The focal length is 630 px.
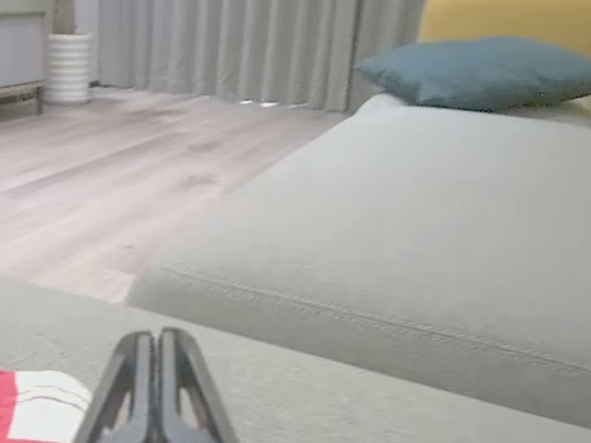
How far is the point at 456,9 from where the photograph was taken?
9.017 feet

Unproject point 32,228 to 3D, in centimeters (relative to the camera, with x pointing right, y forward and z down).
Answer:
(-68.2, 156.1, 1.0)

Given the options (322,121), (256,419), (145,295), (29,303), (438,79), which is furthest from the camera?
(322,121)

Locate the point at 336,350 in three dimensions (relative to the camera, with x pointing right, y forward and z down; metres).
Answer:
(0.035, 0.550, 0.111)

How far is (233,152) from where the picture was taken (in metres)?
2.604

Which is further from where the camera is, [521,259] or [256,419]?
[521,259]

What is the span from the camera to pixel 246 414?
0.317 metres

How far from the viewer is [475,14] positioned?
8.925 ft

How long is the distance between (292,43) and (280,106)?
0.345 meters

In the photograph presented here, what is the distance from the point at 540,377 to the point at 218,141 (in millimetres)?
2363

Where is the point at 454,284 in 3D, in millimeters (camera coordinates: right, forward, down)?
(133, 584, 56)

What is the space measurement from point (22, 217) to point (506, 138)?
1191mm

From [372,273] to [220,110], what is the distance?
3.098 meters

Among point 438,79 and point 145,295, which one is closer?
point 145,295

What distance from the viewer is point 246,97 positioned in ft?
12.909

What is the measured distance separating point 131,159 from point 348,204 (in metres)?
1.756

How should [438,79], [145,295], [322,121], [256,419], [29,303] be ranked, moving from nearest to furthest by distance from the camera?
[256,419] < [29,303] < [145,295] < [438,79] < [322,121]

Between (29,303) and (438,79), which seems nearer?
(29,303)

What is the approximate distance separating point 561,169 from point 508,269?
457mm

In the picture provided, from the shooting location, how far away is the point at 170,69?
4033 millimetres

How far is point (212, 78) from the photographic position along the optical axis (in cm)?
396.9

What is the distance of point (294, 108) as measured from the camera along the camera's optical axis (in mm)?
3730

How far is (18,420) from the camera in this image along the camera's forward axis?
0.189 meters
